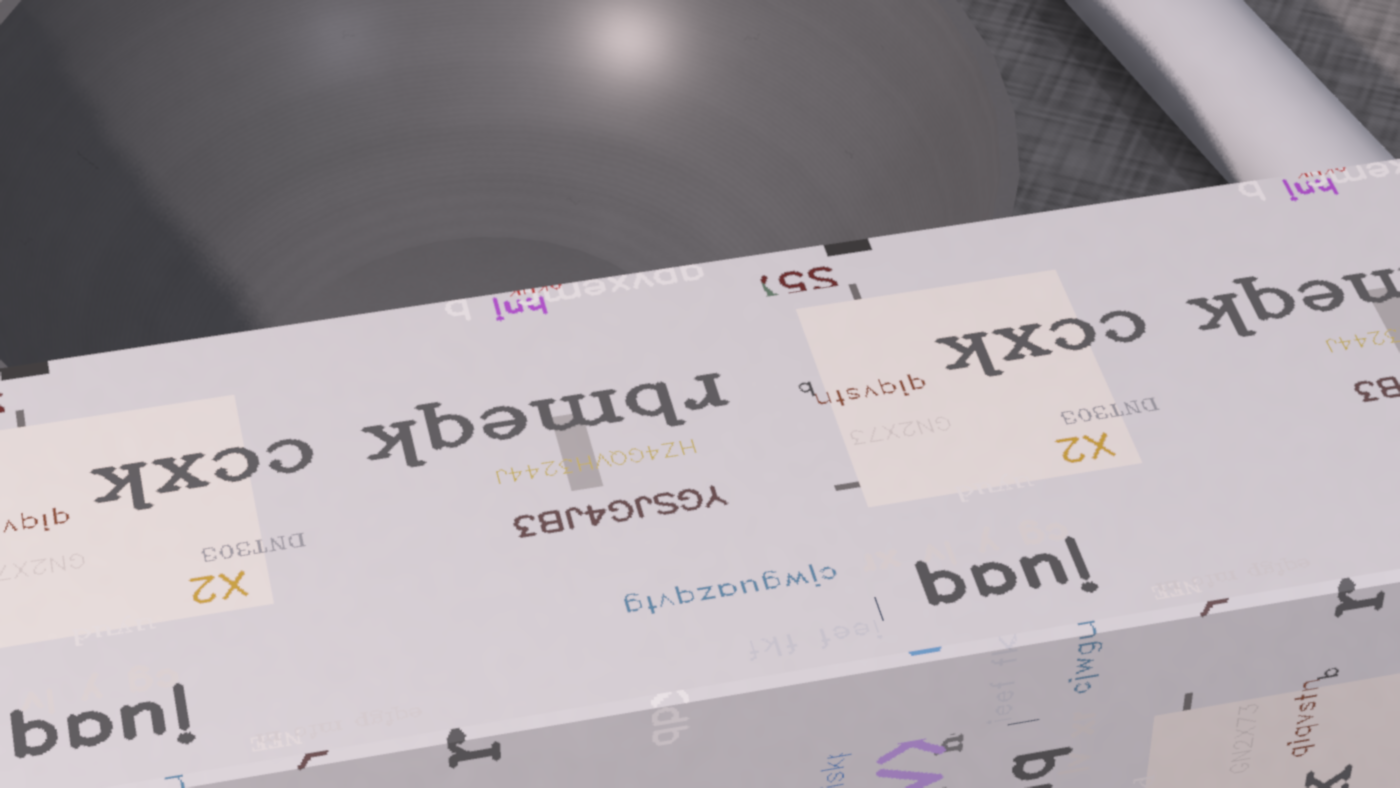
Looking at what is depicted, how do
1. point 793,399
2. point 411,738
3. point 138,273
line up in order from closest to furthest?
point 411,738 → point 793,399 → point 138,273

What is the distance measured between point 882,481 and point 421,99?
34.8cm

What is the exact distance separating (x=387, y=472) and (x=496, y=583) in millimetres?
17

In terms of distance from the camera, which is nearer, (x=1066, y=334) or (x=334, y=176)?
(x=1066, y=334)

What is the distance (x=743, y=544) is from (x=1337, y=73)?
0.398 meters

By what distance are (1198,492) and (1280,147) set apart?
326 millimetres

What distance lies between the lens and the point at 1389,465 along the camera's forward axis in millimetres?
323

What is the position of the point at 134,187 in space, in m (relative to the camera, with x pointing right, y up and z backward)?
(-0.099, 0.036, -0.630)

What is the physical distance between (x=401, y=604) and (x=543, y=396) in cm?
2.9

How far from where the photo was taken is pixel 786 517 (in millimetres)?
318

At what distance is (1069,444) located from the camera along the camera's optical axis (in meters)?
0.325

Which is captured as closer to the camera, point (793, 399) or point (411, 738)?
point (411, 738)

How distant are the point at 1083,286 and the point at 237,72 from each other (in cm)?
33.2

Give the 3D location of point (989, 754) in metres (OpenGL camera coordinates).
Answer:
(0.026, -0.032, -0.317)

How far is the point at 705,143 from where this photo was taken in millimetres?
648

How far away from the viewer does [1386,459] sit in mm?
324

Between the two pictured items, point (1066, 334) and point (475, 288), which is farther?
point (475, 288)

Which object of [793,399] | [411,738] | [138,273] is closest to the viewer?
[411,738]

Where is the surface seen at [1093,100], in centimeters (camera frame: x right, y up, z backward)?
(7.5, 5.6, -68.3)

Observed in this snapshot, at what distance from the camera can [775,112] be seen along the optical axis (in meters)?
0.642

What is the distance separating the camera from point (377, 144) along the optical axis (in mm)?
654

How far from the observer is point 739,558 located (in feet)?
1.032

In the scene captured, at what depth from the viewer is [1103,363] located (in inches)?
13.11
